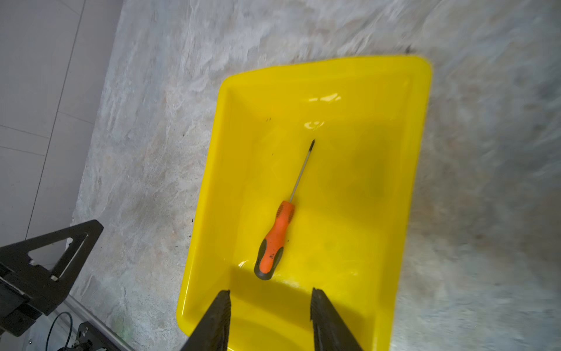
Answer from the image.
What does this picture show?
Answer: A screwdriver with an orange and dark handle lies in a yellow tray on a mottled grey surface, with black gripper fingers at the bottom edge.
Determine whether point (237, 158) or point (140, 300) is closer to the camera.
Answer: point (237, 158)
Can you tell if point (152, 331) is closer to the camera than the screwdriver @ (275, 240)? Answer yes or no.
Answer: no
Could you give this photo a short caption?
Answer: Screwdriver in a yellow tray
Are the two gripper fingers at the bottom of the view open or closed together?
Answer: They are open, with a gap between them.
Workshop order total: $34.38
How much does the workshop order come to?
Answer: The workshop order comes to $34.38.
